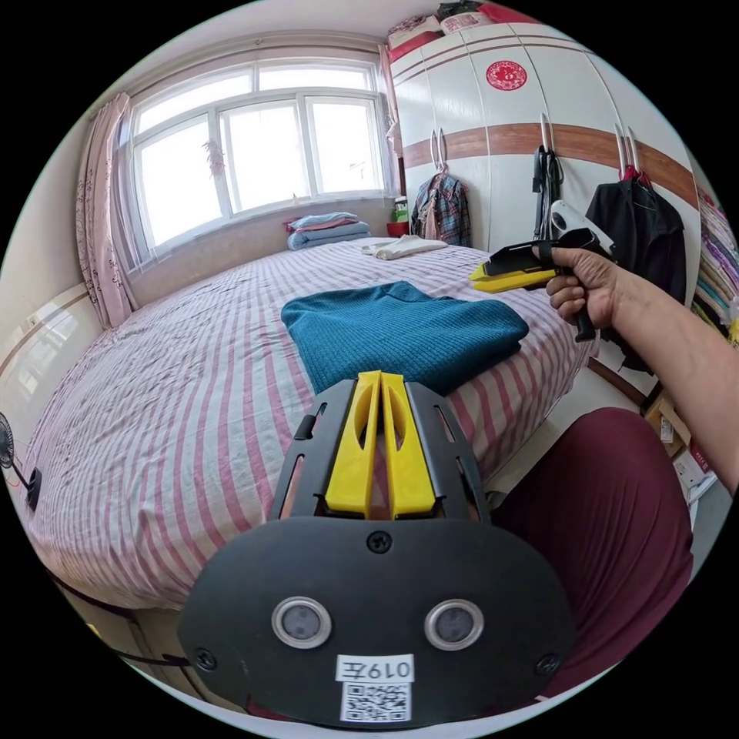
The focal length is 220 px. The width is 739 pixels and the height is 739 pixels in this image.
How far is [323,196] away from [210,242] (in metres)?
1.69

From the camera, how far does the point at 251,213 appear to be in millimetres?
2153

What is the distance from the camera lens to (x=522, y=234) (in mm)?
1526

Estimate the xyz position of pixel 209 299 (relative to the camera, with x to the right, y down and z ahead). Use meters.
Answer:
(-1.062, -0.488, 1.124)

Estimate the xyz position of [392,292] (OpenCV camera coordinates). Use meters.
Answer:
(0.053, -0.224, 0.572)

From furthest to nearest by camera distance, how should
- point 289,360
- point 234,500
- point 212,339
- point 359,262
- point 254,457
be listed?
point 359,262 > point 212,339 > point 289,360 > point 254,457 > point 234,500

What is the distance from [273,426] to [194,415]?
0.688ft

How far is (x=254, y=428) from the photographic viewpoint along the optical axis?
30.1cm

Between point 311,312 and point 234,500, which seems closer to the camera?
point 234,500

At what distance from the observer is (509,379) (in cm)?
35.9

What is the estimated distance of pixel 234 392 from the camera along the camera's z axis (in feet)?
1.25

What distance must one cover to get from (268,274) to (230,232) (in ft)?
5.77

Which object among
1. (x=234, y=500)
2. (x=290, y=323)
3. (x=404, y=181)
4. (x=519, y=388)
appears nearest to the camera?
(x=234, y=500)

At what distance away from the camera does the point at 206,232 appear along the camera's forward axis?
189.7 cm

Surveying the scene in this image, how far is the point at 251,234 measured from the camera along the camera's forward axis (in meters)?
2.19

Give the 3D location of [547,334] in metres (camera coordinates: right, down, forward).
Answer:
(0.449, -0.102, 0.445)

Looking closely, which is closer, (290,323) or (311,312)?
(311,312)

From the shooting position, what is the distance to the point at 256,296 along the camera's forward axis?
909 millimetres

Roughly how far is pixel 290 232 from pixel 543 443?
10.860 ft

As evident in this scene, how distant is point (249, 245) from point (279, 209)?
62.1cm

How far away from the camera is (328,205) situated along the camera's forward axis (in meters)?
2.43

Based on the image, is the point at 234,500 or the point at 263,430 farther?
the point at 263,430

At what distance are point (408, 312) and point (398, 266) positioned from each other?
0.65 metres
